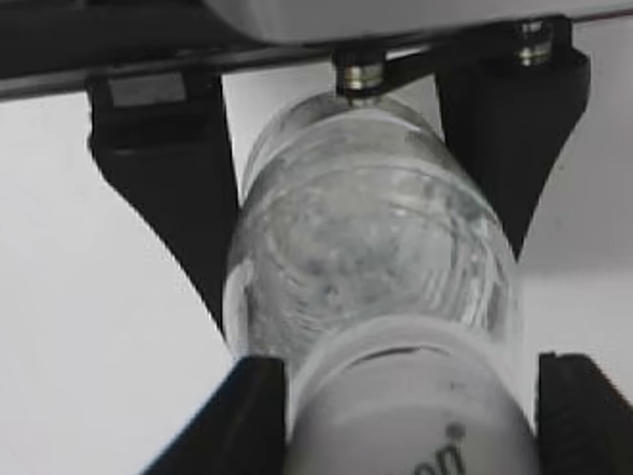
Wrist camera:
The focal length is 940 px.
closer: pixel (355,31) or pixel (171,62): pixel (355,31)
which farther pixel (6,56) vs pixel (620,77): pixel (620,77)
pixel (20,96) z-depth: 7.3 in
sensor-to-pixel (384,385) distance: 4.1 in
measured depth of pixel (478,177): 7.7 in
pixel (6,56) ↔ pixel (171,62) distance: 1.1 in
